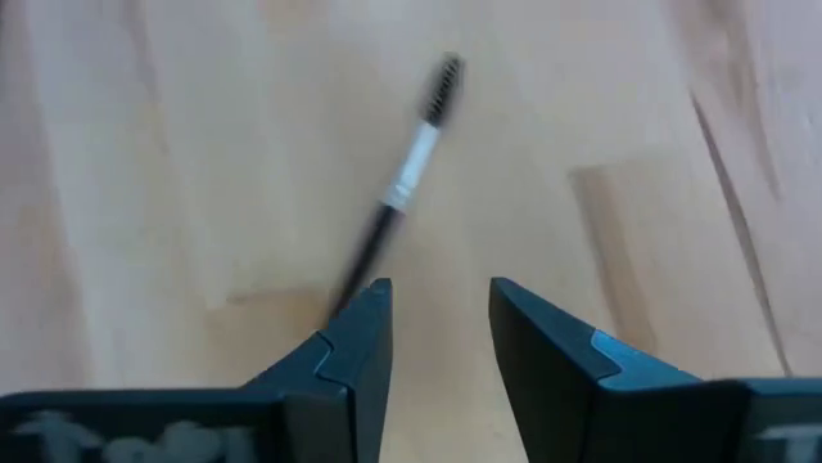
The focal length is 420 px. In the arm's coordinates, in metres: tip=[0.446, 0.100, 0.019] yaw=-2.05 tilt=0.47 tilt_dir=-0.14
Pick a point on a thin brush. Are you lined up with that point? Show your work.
Thin brush: pixel (438, 107)
Going straight down, the gripper lands at: (455, 291)
Offset right in the picture: about -0.005 m
Offset up in the picture: about 0.061 m
Picture right, in the arm's axes = (cos(yaw), sin(yaw)) = (cos(-2.05), sin(-2.05)) = (-0.461, -0.887)
Picture up, in the arm's axes = (-sin(yaw), cos(yaw)) = (0.887, -0.461)
Move = offset right * picture right + offset up * picture up = -0.005 * (-0.461, -0.887) + 0.061 * (0.887, -0.461) = (0.056, -0.024) m
New position = tip + move = (0.446, 0.100) + (0.056, -0.024) = (0.502, 0.076) m
Length of the move = sqrt(0.056^2 + (-0.024)^2) = 0.061 m
Lined up (within 0.02 m)? 0.061 >= 0.02, so no
